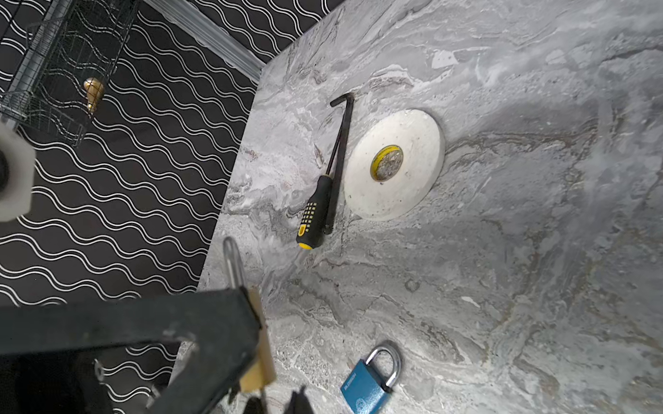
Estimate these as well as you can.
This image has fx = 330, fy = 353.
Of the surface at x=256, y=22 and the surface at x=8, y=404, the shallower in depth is the surface at x=8, y=404.
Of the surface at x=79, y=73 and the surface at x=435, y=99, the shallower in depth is the surface at x=435, y=99.
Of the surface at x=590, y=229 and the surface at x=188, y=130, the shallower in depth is the surface at x=590, y=229.
